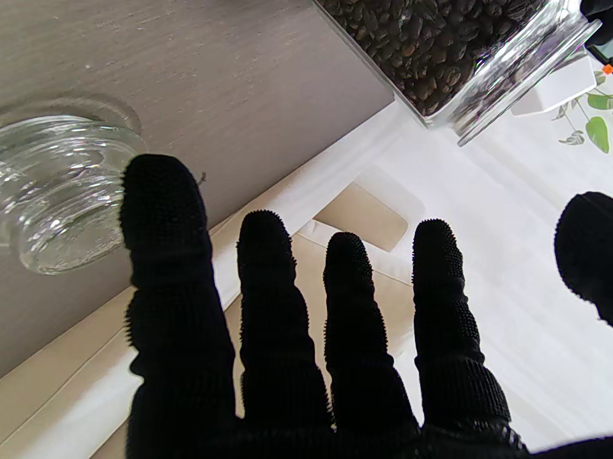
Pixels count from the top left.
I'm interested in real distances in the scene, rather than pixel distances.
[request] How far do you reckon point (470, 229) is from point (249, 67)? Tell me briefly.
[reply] Point (470, 229) and point (249, 67) sit about 43.9 centimeters from each other.
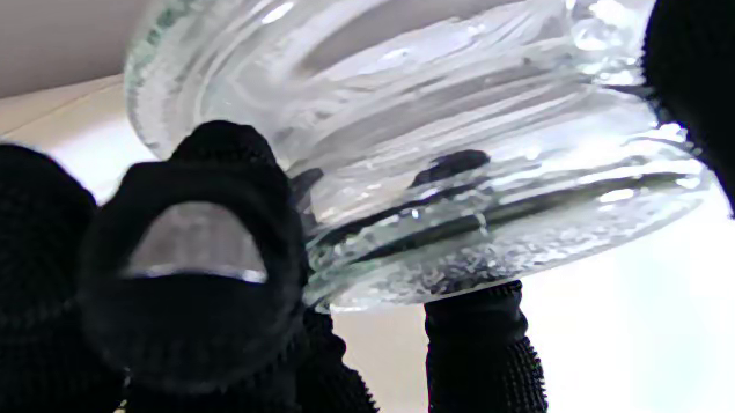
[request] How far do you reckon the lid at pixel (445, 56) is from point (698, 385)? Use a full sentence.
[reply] The lid at pixel (445, 56) and point (698, 385) sit about 43.0 centimeters from each other.
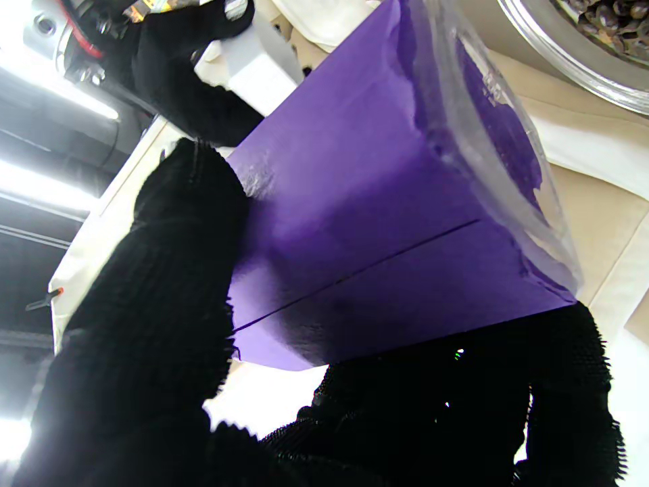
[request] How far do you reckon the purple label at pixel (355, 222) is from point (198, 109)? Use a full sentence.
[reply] The purple label at pixel (355, 222) and point (198, 109) sit about 23.6 centimeters from each other.
